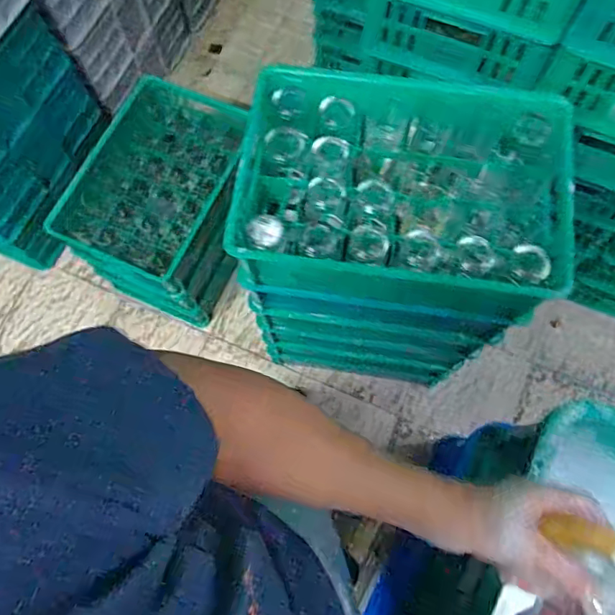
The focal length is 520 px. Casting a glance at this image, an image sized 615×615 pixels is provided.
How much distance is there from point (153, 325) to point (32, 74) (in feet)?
2.37

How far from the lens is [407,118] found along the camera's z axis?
849 mm

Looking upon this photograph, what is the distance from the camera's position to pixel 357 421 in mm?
1465

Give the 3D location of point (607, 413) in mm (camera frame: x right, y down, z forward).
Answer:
(335, 119, 577)

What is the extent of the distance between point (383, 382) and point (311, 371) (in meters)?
0.21

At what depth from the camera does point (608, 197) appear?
1.08m

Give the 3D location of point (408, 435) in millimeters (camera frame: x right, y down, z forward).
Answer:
(280, 356, 1433)

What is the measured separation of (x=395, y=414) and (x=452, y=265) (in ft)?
2.50

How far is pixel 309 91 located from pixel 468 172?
0.29m

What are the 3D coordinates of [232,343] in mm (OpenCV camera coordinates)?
(-222, 105, 1526)

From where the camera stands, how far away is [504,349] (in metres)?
1.49

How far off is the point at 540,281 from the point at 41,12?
130.9 centimetres

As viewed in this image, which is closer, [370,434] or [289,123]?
[289,123]

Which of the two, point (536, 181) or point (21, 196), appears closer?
point (536, 181)

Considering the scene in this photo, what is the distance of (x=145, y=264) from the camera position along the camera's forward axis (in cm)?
129.5

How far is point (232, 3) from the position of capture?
1940mm

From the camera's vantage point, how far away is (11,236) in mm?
1437

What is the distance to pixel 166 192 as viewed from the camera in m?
1.31

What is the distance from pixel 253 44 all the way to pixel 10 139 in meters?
1.05

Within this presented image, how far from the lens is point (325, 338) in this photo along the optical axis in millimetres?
1185

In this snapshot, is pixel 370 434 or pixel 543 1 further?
pixel 370 434

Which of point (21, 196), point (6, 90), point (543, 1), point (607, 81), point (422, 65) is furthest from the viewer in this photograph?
point (21, 196)

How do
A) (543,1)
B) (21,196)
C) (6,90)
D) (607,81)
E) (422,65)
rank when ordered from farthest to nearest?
(21,196)
(6,90)
(422,65)
(607,81)
(543,1)
